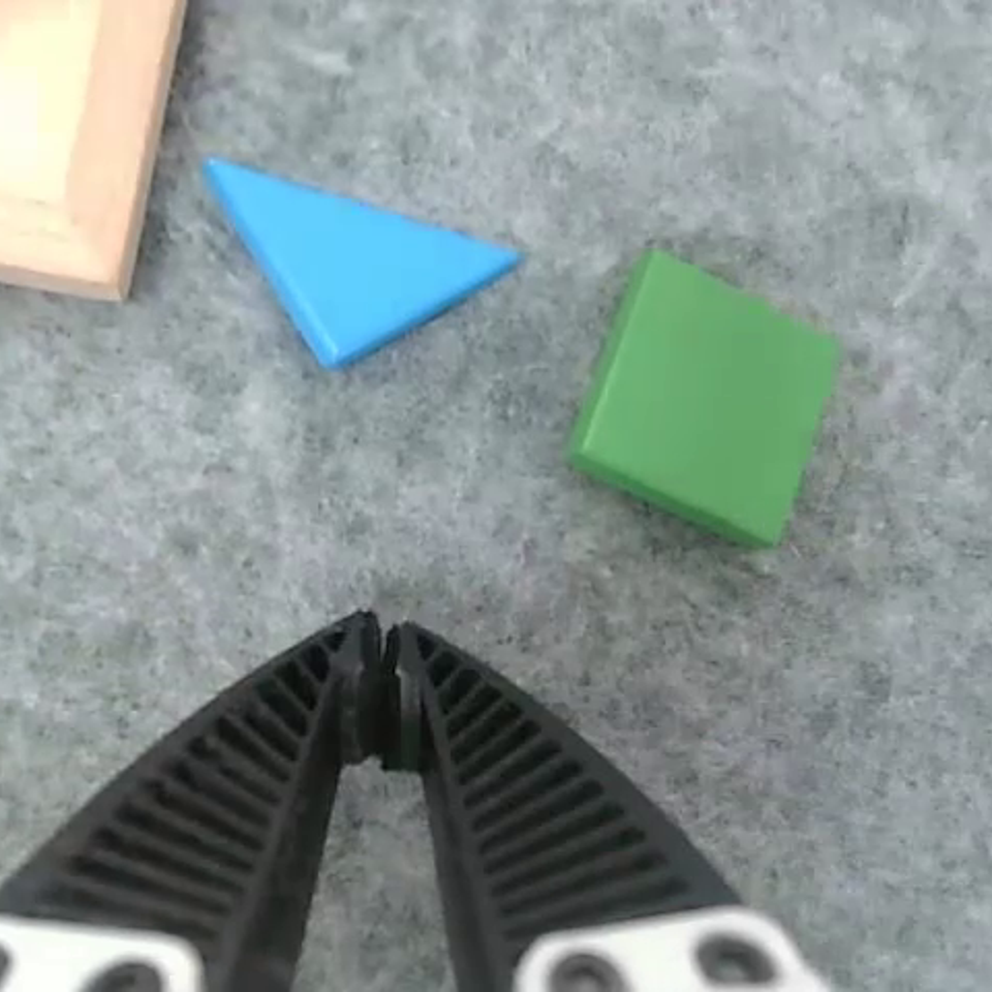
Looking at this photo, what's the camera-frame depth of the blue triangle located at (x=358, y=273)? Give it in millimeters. I'd estimate 136 mm.
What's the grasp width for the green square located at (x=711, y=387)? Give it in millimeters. 36 mm
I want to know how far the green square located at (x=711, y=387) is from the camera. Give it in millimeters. Depth: 143 mm.
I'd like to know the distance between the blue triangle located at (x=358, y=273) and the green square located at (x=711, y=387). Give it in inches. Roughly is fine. Approximately 2 in.
